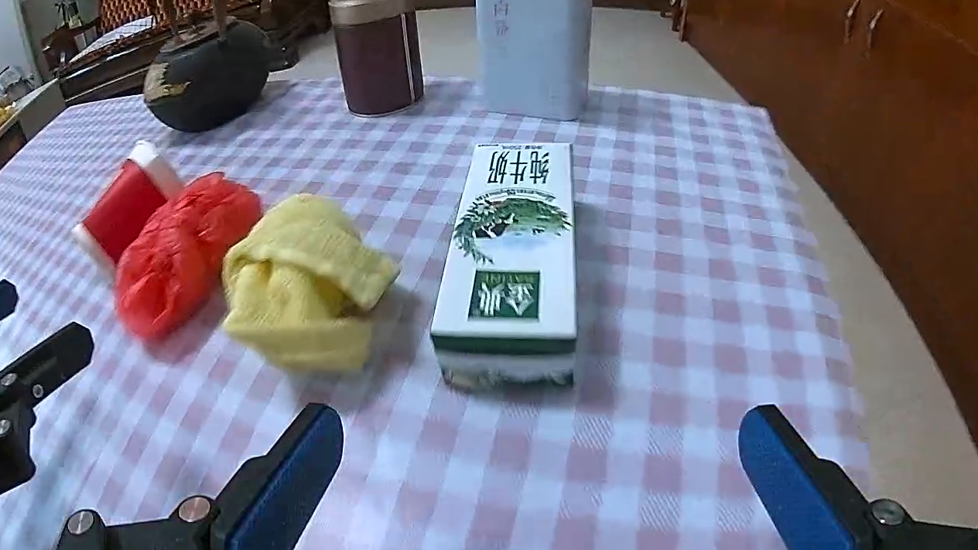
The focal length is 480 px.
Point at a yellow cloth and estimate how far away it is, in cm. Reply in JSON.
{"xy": [300, 279], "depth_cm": 17.0}
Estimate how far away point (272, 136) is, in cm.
35.2
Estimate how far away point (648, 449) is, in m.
0.168
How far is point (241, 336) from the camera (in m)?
0.160
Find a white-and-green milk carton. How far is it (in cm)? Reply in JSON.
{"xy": [506, 304], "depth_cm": 17.3}
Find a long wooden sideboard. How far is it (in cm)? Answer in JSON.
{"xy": [911, 49], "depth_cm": 67.5}
